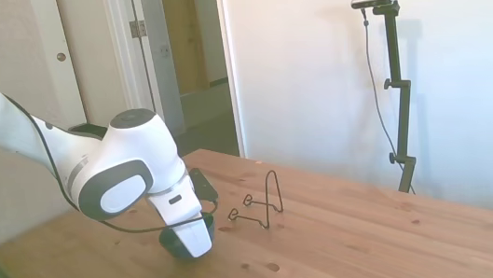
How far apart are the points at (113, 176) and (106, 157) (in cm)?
3.2
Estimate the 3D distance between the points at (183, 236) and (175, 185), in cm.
8.4
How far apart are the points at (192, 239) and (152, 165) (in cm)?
14.3
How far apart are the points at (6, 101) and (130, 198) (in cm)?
21.3
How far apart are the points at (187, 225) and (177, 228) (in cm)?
1.7
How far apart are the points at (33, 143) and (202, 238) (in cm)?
30.8
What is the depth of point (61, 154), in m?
0.599
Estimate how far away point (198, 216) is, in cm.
61.4
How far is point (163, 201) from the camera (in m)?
0.614
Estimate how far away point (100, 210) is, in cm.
53.4
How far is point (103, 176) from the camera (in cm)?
53.3
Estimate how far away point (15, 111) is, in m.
0.508
